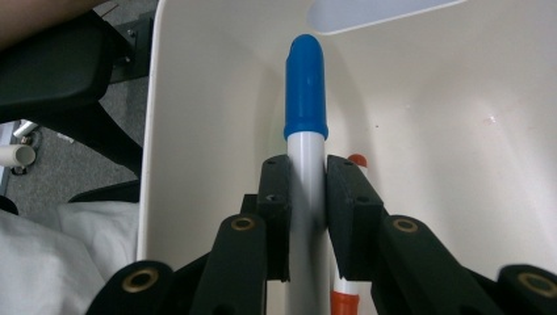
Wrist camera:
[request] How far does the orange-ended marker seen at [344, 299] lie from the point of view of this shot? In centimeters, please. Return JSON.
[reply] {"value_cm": 16.8}
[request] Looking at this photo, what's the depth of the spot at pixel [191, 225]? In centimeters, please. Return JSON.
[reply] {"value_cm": 7.4}
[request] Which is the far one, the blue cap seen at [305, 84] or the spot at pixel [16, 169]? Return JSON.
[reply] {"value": "spot at pixel [16, 169]"}
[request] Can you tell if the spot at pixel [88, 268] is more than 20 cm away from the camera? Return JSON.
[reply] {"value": true}
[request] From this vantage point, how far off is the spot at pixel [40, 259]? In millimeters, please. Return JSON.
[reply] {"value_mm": 279}
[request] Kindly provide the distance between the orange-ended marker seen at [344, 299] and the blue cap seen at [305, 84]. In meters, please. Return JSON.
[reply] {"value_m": 0.129}
